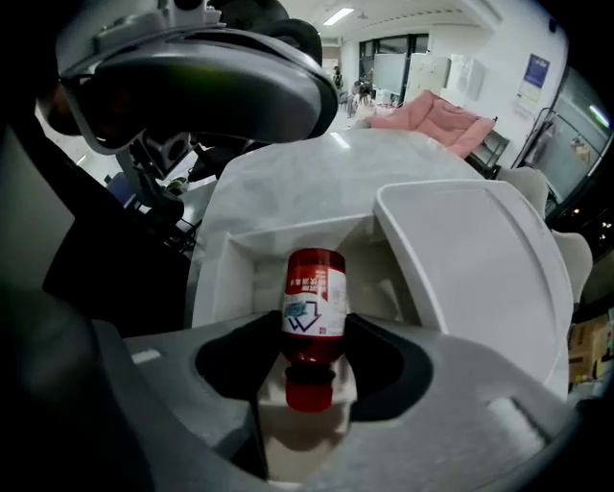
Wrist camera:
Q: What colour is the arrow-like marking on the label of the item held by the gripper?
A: Purple-blue
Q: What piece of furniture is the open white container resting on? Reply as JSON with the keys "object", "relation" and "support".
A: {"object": "white container", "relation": "on", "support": "table"}
Q: How far is the spot at pixel (360, 147) from where the picture was taken (metres)? Return JSON.
A: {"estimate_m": 0.320}
Q: please estimate depth for the spot at pixel (297, 175)
(Unit: metres) Return JSON.
A: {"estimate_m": 0.277}
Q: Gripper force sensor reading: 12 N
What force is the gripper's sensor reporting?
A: 12 N
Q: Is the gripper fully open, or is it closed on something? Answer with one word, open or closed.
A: Closed
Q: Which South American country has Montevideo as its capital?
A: Uruguay
Q: Estimate how far from the lens the pale marble table located at (288, 173) is. (Unit: metres) Return JSON.
A: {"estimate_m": 0.285}
